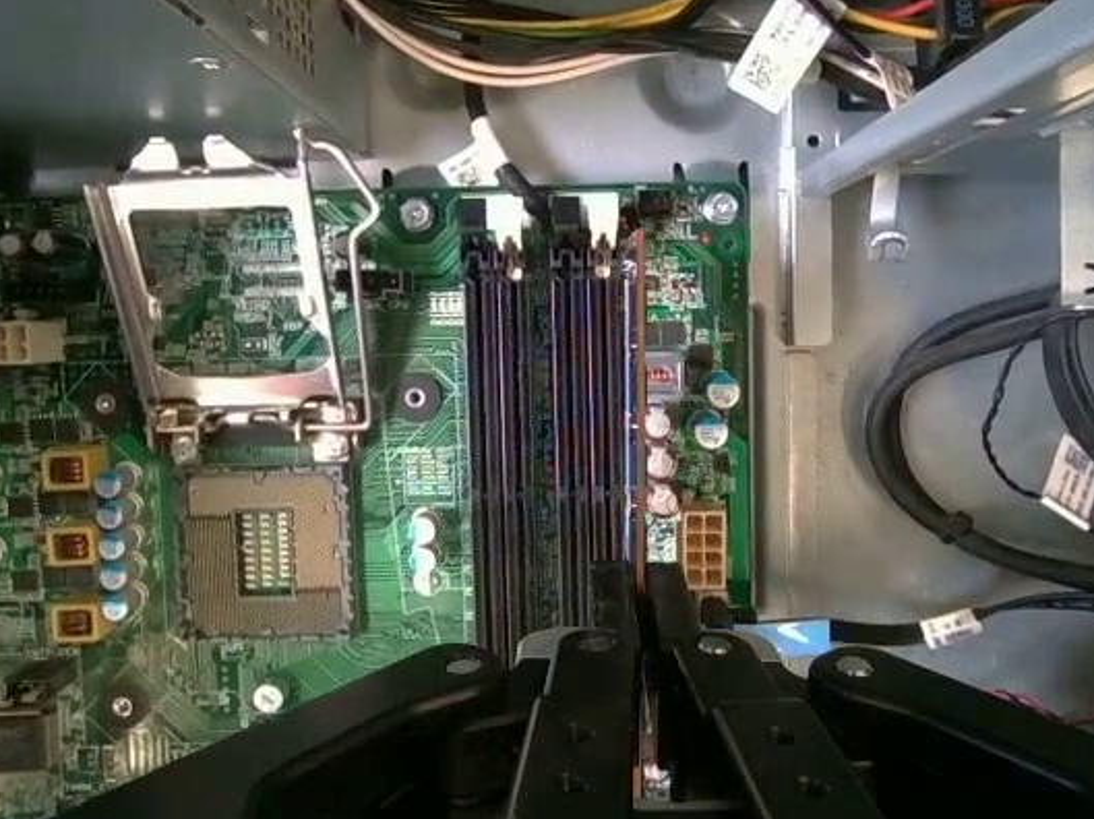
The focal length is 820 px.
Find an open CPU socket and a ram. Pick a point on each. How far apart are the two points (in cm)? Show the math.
Open CPU socket: at (259, 557), depth ≈ 19.7 cm
Ram: at (640, 425), depth ≈ 19.0 cm
Difference in the image plane ≈ 9.7 cm
Depth difference = 19.7 − 19.0 = 0.7 cm
Straight-line distance = √(difference in the image plane² + depth difference²) = √(9.7² + 0.7²) = 9.7 cm
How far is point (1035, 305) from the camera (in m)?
0.196
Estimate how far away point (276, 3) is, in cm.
14.1
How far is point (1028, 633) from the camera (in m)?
0.214
